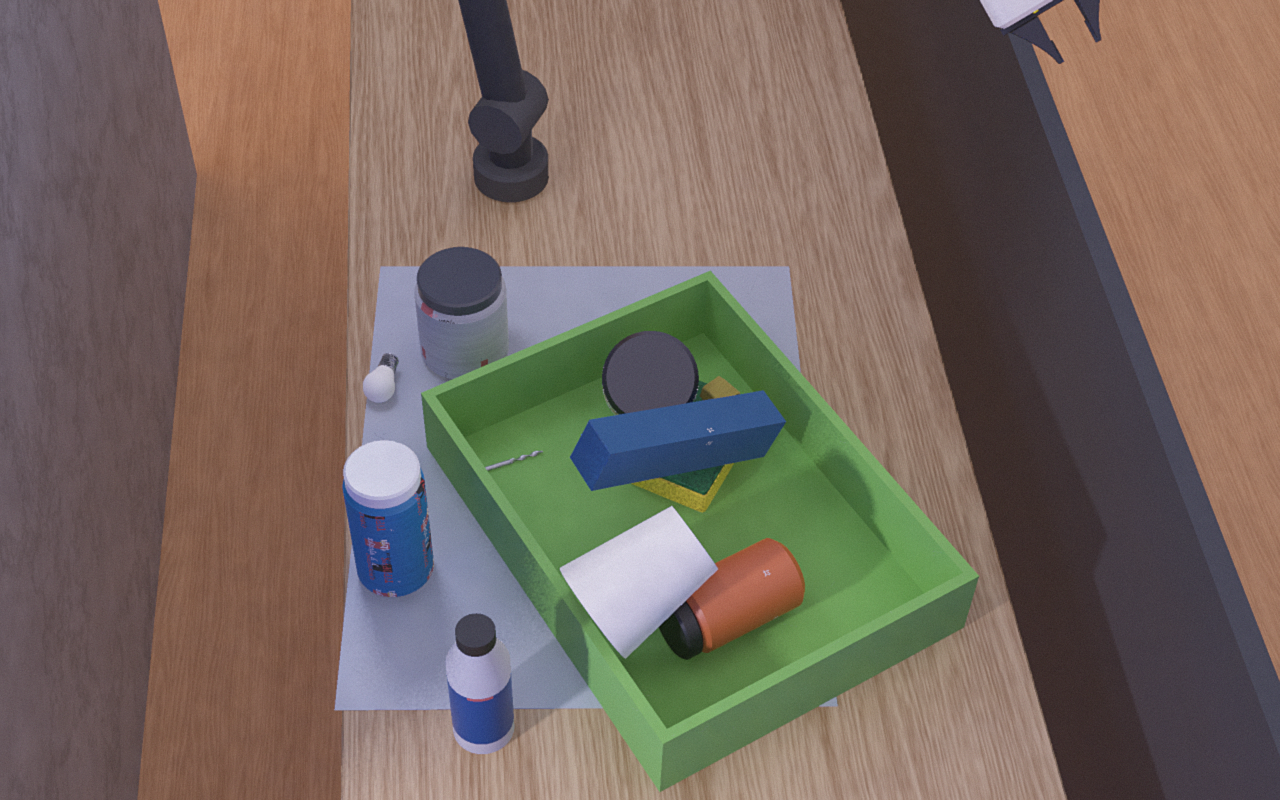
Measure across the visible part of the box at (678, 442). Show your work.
True span ~ 5.8 cm
Opposite edges: (671, 406), (684, 472)
Apparent span = sqrt((684 - 671)**2 + (472 - 406)**2) = 67 px
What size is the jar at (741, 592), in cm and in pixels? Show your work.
True span ~ 12.4 cm
Opposite edges: (662, 633), (797, 564)
Apparent span = sqrt((797 - 662)**2 + (633 - 564)**2) = 152 px
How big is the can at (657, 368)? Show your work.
True span ~ 8.2 cm
Opposite edges: (602, 377), (695, 362)
Apparent span = sqrt((695 - 602)**2 + (377 - 362)**2) = 94 px
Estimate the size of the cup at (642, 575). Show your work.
True span ~ 10.1 cm
Opposite edges: (590, 615), (695, 537)
Apparent span = sqrt((695 - 590)**2 + (615 - 537)**2) = 131 px
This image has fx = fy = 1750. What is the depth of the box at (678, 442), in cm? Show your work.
Distance = focal length * true span / apparent span = 1750 * 5.8 / 67 = 151.5 cm
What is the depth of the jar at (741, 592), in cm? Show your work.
Distance = focal length * true span / apparent span = 1750 * 12.4 / 152 = 142.8 cm
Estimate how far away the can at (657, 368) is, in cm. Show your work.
Distance = focal length * true span / apparent span = 1750 * 8.2 / 94 = 152.7 cm
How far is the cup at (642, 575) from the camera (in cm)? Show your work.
Distance = focal length * true span / apparent span = 1750 * 10.1 / 131 = 134.9 cm
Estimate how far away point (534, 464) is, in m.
1.57
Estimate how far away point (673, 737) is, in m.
1.31
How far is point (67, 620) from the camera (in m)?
1.99
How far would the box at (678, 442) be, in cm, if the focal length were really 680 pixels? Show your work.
Distance = focal length * true span / apparent span = 680 * 5.8 / 67 = 58.9 cm
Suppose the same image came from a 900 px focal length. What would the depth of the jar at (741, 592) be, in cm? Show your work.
Distance = focal length * true span / apparent span = 900 * 12.4 / 152 = 73.4 cm
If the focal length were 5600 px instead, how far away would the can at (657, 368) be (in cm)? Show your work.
Distance = focal length * true span / apparent span = 5600 * 8.2 / 94 = 488.5 cm
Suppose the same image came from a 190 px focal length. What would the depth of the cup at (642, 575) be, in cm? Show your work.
Distance = focal length * true span / apparent span = 190 * 10.1 / 131 = 14.6 cm
